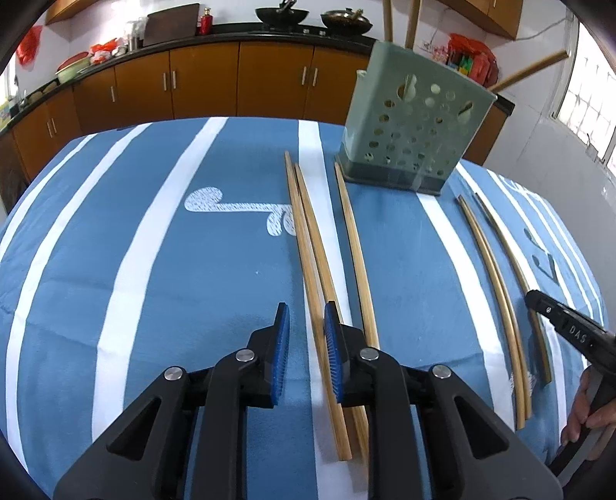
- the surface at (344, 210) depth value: 19.6 cm
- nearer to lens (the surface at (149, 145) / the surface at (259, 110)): the surface at (149, 145)
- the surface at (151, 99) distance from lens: 92.1 cm
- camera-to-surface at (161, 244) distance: 15.0 cm
